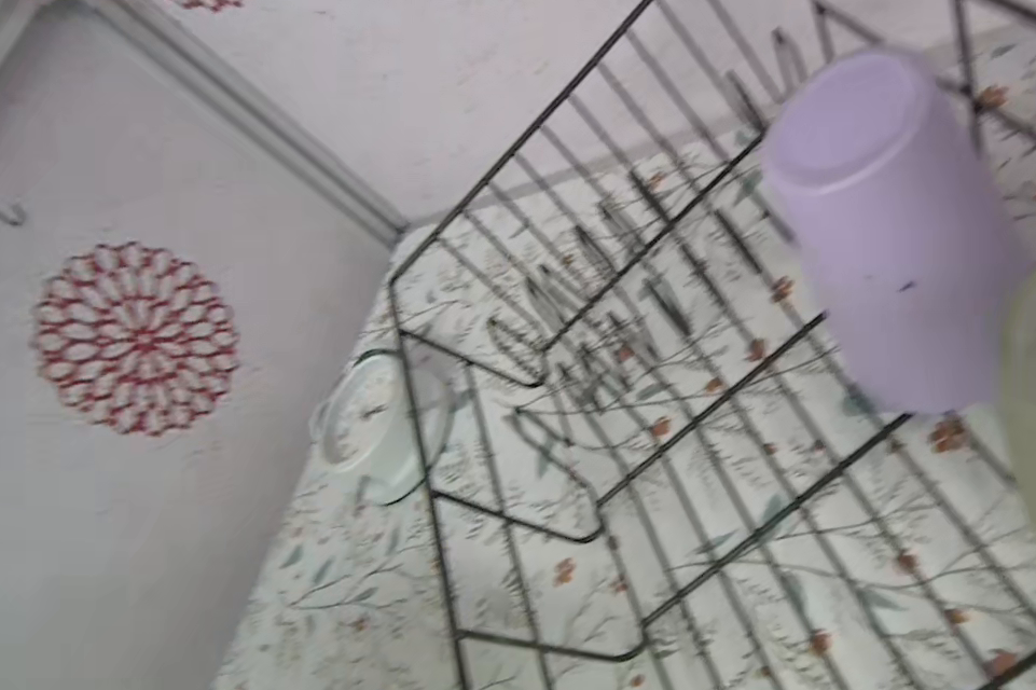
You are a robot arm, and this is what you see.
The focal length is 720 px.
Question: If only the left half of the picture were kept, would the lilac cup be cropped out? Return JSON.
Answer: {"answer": "yes"}

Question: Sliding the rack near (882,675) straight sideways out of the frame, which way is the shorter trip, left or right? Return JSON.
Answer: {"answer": "right"}

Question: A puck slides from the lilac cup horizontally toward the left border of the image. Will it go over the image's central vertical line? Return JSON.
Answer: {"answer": "yes"}

